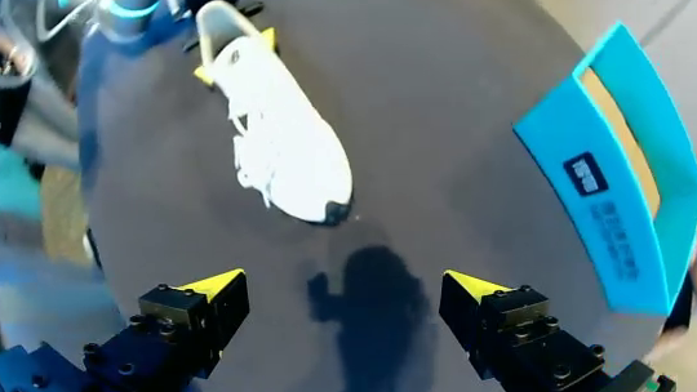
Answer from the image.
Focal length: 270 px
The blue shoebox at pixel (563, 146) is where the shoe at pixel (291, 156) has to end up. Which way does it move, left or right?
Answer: right
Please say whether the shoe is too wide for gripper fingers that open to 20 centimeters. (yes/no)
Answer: No
